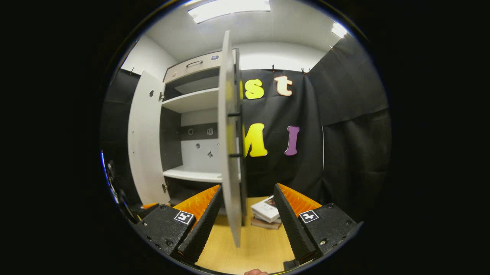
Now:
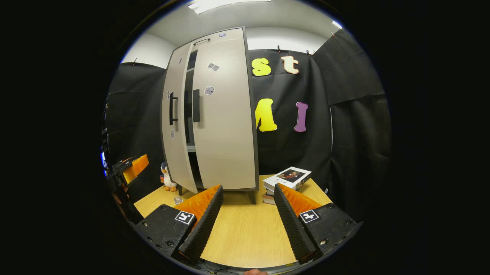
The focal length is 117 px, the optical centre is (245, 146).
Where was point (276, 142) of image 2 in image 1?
[266, 166]
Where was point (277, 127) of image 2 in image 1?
[267, 152]
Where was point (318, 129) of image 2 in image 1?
[309, 151]
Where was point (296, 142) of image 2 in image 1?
[286, 164]
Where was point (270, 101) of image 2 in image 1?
[261, 125]
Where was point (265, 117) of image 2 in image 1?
[256, 143]
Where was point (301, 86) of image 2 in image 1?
[293, 108]
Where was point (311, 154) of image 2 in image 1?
[302, 175]
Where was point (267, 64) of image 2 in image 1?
[260, 86]
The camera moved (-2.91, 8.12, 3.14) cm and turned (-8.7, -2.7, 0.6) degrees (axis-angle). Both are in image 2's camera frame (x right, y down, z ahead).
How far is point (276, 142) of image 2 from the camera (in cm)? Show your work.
Same point in image 1: (266, 166)
Lens distortion: small
With the camera's turn undone = (266, 166) rotated by (8.7, 2.7, -0.6) degrees = (272, 148)
Disparity in y = 148 - 142 = 6 px, too small to triangulate
Depth by eye ≈ 90.4 cm
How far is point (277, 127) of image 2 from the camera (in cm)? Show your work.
Same point in image 1: (267, 152)
Lens distortion: small
With the camera's turn undone = (267, 152) rotated by (8.7, 2.7, -0.6) degrees = (273, 134)
Disparity in y = 134 - 127 = 7 px, too small to triangulate
Depth by eye ≈ 87.9 cm
